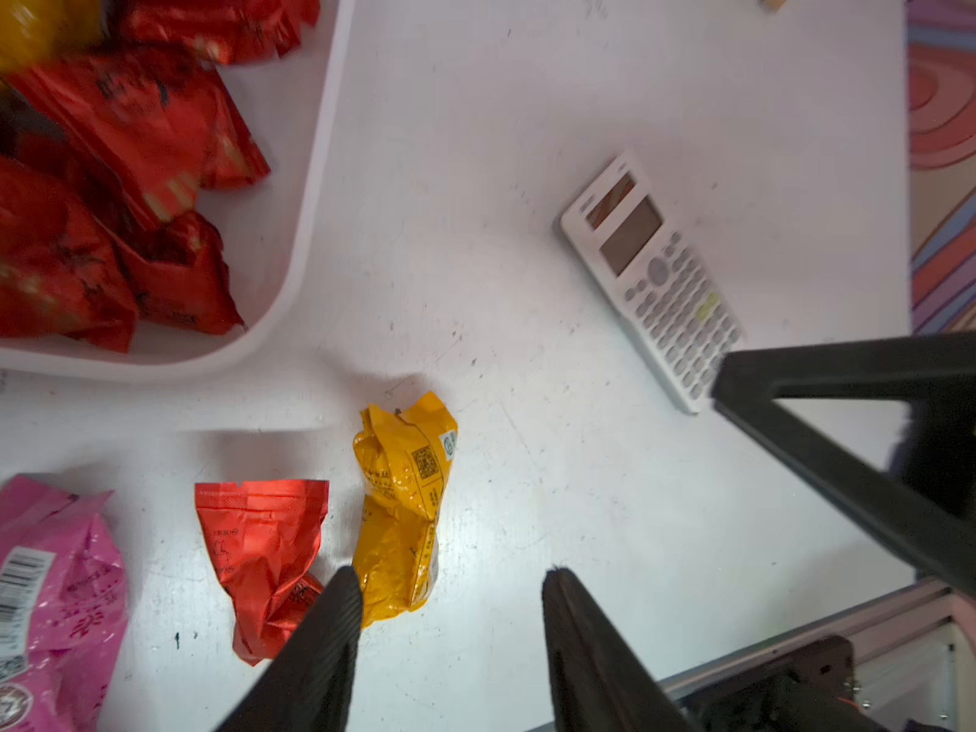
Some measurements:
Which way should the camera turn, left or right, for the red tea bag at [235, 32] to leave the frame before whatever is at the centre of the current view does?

Right.

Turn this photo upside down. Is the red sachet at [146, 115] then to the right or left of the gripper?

Right.

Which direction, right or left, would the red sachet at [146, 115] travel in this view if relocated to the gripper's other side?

Right.

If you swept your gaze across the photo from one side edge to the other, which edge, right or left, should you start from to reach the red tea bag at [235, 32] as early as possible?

Left.

